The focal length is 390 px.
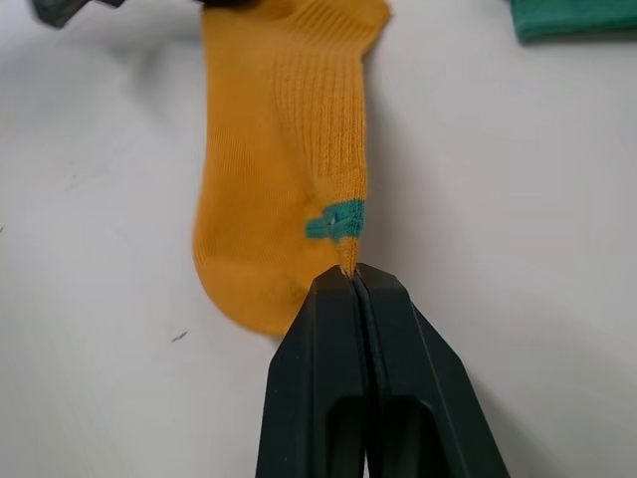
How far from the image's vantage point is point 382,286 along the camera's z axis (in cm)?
7.8

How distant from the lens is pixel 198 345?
0.403 feet

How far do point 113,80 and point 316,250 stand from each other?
6.67 inches

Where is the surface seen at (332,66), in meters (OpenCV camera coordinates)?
(0.006, -0.070, 0.159)

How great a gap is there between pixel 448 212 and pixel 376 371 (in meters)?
0.083

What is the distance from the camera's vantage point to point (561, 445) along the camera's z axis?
9.5 centimetres

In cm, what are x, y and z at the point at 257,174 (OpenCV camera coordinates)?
(-2.3, -2.3, 14.4)

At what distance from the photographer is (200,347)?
12.2 centimetres

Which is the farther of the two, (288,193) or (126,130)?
(126,130)

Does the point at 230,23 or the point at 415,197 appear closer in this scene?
the point at 415,197

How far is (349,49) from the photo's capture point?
17.8 centimetres

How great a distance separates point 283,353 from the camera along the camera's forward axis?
67mm

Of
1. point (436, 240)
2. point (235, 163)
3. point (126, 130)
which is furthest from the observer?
point (126, 130)

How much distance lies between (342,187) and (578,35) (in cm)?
13.0

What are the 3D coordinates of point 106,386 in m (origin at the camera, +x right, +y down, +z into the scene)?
(-0.069, 0.048, 0.125)

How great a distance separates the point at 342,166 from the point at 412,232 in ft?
0.103

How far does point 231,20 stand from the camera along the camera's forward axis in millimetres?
199

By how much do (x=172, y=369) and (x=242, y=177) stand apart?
0.070 m

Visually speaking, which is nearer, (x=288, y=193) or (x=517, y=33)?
(x=288, y=193)

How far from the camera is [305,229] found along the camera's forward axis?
0.420 feet

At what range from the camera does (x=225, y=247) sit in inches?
5.24

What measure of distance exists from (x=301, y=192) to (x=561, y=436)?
101 millimetres

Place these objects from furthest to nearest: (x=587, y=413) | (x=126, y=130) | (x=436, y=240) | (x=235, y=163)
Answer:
(x=126, y=130)
(x=235, y=163)
(x=436, y=240)
(x=587, y=413)
